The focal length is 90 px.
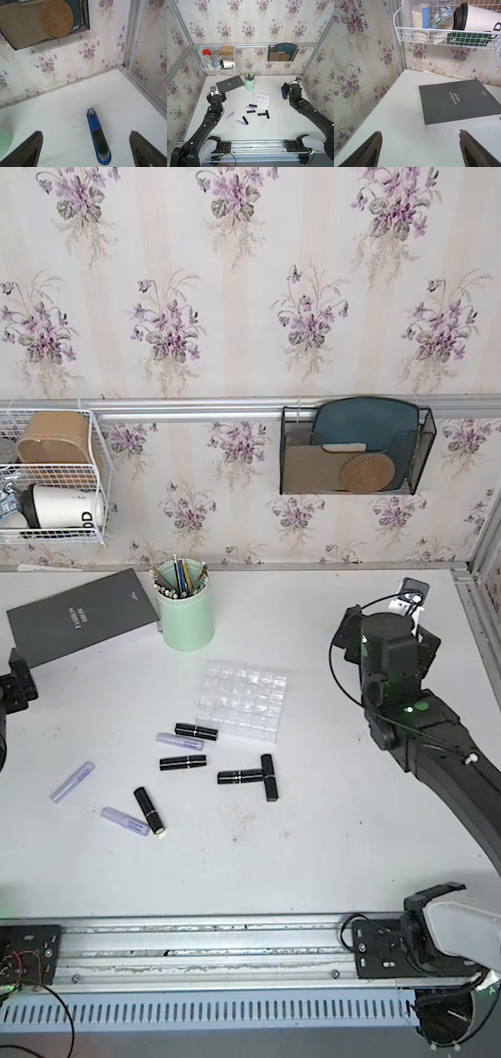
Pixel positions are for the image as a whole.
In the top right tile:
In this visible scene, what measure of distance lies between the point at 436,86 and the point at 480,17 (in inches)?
9.93

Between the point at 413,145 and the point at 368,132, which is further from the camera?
the point at 368,132

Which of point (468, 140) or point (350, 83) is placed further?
point (350, 83)

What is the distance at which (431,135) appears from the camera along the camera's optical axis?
299mm

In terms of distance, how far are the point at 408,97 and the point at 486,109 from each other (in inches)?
11.67

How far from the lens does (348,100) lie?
0.339 m

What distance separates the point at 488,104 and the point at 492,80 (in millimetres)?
228

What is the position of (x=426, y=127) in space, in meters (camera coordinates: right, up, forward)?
(0.029, -0.136, 0.312)

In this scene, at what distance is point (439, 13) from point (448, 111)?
0.280 metres

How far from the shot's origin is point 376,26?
387 millimetres

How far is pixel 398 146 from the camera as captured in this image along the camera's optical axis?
0.284m

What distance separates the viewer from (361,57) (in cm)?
35.6

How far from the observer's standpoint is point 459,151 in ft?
0.864

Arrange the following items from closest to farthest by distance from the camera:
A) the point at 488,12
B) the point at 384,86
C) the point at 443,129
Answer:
the point at 488,12
the point at 443,129
the point at 384,86

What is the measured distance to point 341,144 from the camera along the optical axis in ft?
1.120

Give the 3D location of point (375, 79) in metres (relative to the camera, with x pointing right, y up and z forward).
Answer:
(-0.191, 0.016, 0.441)

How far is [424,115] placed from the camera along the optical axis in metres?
0.303

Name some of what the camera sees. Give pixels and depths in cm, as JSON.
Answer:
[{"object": "grey book", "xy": [459, 101], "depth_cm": 33.7}]
